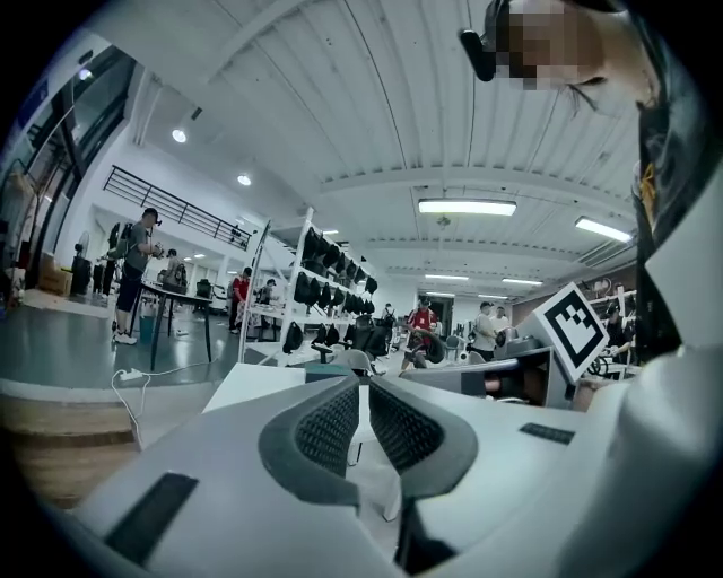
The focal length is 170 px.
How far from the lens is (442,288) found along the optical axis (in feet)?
14.581

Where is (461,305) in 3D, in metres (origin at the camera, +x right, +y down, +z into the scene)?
(2.808, 0.414, 4.548)

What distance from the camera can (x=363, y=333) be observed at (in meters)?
1.710

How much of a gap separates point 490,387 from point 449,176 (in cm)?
214.9

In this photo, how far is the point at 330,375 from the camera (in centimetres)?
75.3

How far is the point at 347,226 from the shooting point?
3172mm

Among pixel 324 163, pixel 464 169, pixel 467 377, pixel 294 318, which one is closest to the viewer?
pixel 467 377

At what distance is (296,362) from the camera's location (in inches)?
53.98

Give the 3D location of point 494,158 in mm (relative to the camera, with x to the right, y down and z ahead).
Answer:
(1377, -1410, 1272)

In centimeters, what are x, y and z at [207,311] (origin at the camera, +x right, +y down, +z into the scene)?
(-176.2, 22.4, 151.3)

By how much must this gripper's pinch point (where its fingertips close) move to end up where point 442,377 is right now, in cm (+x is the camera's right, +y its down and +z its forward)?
(5.6, 1.8, 1.4)

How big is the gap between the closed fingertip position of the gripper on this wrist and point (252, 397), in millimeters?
674

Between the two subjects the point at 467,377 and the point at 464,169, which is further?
the point at 464,169

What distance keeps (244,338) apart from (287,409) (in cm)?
183.2

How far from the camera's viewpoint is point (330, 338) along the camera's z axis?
179.5cm

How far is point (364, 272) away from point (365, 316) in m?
0.858

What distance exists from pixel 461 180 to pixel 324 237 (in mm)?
1613

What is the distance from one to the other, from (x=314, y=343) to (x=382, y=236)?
2740 millimetres

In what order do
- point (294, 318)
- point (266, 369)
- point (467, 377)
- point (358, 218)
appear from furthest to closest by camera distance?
1. point (358, 218)
2. point (294, 318)
3. point (266, 369)
4. point (467, 377)

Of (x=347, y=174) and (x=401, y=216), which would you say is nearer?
(x=347, y=174)

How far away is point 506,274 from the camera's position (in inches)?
153.17

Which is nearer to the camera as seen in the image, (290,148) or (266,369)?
(266,369)

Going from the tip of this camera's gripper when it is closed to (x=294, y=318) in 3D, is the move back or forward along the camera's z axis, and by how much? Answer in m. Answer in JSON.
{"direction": "forward", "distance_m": 1.229}

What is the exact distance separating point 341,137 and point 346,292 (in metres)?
1.795

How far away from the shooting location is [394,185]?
1.865 metres

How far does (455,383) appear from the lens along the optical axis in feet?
0.383

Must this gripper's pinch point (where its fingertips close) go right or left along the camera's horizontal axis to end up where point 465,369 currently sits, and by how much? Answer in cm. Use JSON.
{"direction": "right", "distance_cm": 7.3}
